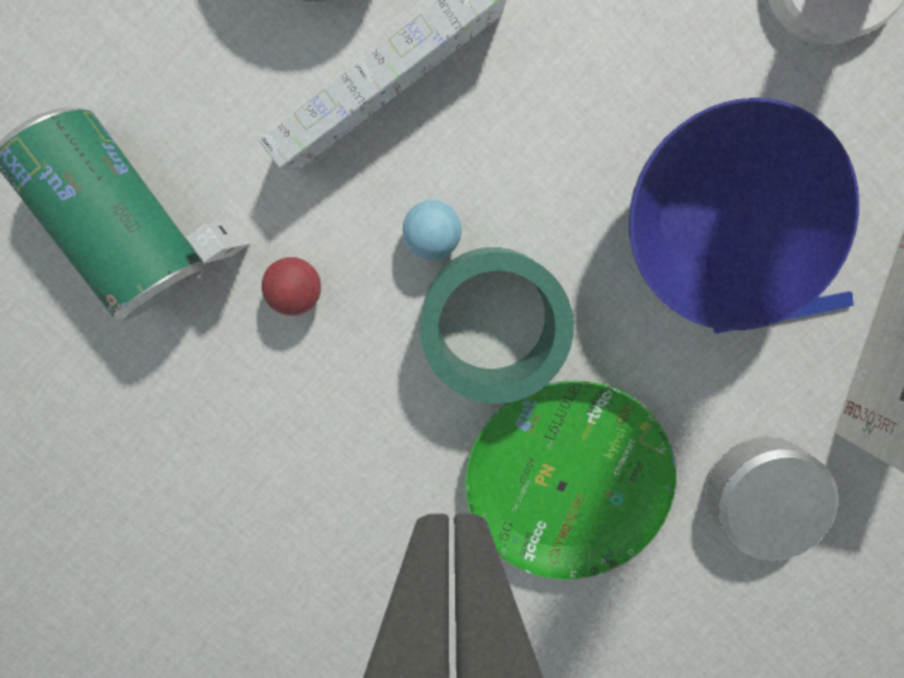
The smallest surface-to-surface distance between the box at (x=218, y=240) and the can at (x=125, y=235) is 1 cm.
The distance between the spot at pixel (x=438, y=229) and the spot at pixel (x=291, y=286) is 10 cm.
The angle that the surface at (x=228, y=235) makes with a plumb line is 0 degrees.
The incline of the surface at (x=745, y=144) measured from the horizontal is 52 degrees.
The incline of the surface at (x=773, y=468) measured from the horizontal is 1 degree.
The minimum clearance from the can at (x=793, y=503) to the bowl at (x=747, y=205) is 10 cm.
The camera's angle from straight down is 12 degrees.
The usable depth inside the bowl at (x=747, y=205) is 6 cm.
